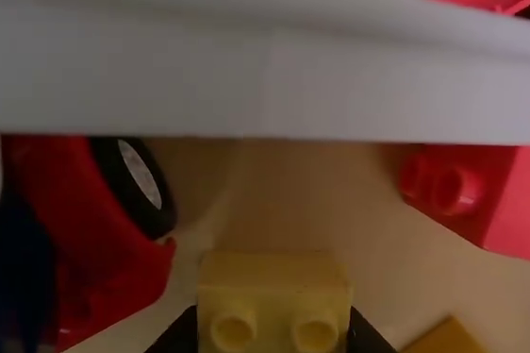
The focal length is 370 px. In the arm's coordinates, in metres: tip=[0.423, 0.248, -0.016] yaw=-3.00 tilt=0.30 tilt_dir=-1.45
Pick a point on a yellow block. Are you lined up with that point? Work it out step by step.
Yellow block: pixel (274, 325)
Where the gripper would land: (268, 326)
Gap right in the picture ≈ 0.001 m
Gap up in the picture ≈ 0.008 m
Picture right, in the arm's axes = (cos(yaw), sin(yaw)) = (cos(-3.00), sin(-3.00)) = (-0.990, -0.141)
Picture up, in the arm's axes = (-sin(yaw), cos(yaw)) = (0.141, -0.990)
Move = gap right × picture right + gap up × picture up = 0.001 × (-0.990, -0.141) + 0.008 × (0.141, -0.990) = (0.000, -0.008) m
New position = tip + move = (0.423, 0.248) + (0.000, -0.008) = (0.423, 0.240) m
Length of the move = √(0.000² + (-0.008)²) = 0.008 m
Lined up (within 0.02 m)? 0.008 < 0.02, so yes
